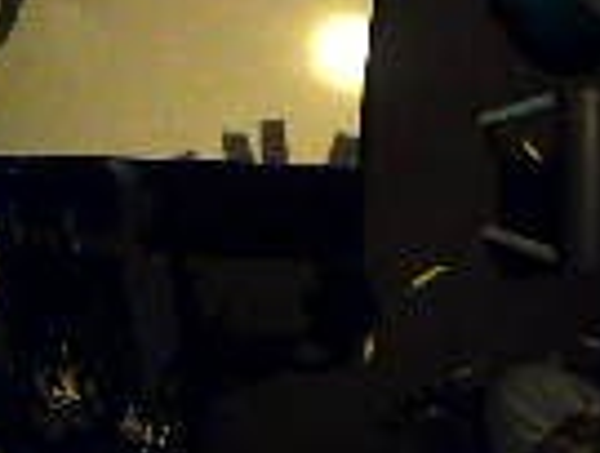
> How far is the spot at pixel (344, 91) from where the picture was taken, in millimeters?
248 mm.
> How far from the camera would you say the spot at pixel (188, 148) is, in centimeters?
27 cm.
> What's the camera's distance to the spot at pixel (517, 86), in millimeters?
911 mm.
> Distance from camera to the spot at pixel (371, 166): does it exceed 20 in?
Yes.
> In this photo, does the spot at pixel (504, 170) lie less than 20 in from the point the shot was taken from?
No.
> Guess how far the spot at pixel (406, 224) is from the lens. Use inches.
41 in.
